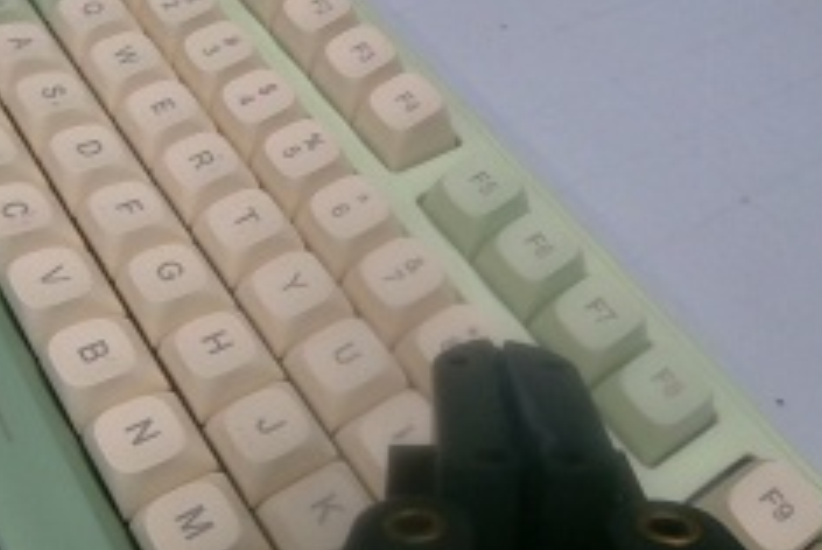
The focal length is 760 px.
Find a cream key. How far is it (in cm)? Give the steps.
Location: (222, 341)
Edge pixels: (177, 380), (258, 339)
Size in the image = sqrt((258 - 177)^2 + (380 - 339)^2) = 91 px
Real size: about 1.6 cm
Depth = focal length * real size / size in the image = 760 * 1.6 / 91 = 13.4 cm
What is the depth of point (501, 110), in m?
0.234
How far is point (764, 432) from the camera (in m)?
0.148
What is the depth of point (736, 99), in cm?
25.8
